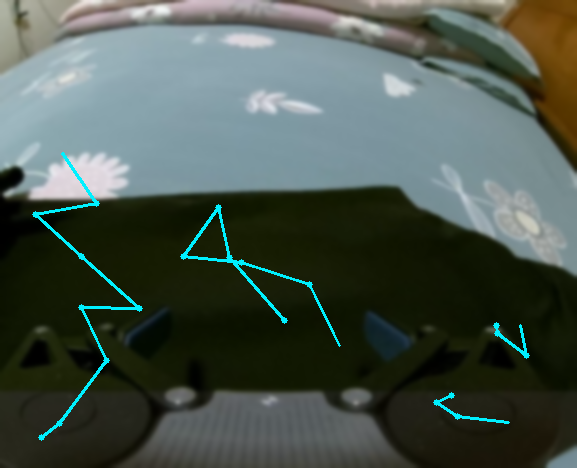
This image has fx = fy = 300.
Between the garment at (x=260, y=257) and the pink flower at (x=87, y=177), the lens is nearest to the garment.
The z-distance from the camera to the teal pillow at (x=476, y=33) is 59 cm.
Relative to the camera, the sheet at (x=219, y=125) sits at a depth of 37 cm.
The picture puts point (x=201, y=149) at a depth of 33 cm.
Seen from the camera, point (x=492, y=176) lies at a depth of 38 cm.
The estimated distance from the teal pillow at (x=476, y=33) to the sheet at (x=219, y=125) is 83 cm.
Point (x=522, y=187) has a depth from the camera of 38 cm.
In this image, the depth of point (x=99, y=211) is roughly 24 cm.
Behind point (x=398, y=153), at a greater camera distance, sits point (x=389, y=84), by 17 cm.
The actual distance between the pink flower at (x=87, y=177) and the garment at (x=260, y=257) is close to 24 cm.
